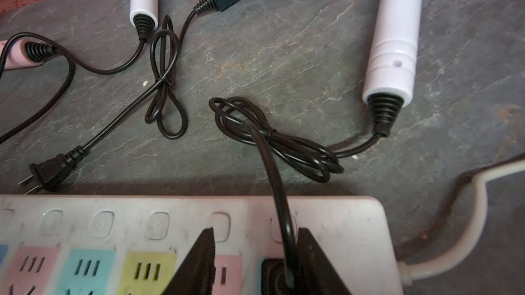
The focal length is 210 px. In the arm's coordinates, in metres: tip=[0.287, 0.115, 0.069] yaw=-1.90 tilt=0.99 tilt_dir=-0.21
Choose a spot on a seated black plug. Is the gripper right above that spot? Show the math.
Seated black plug: at (272, 278)
Going straight down, the gripper lands at: (266, 244)
Offset right in the image ~ 0.004 m
Offset up in the image ~ -0.015 m
Image right, in the arm's axes = (cos(yaw), sin(yaw)) = (cos(-1.90), sin(-1.90)) = (-0.323, -0.946)
Image up, in the arm's axes = (-sin(yaw), cos(yaw)) = (0.946, -0.323)
Move = offset right * image right + offset up * image up = 0.004 * (-0.323, -0.946) + (-0.015) * (0.946, -0.323) = (-0.015, 0.001) m
Target = tip + move = (0.287, 0.115) + (-0.015, 0.001) = (0.272, 0.116) m
Distance to move = sqrt((-0.015)**2 + 0.001**2) = 0.015 m
Lined up (within 0.02 m)? 0.015 < 0.02, so yes
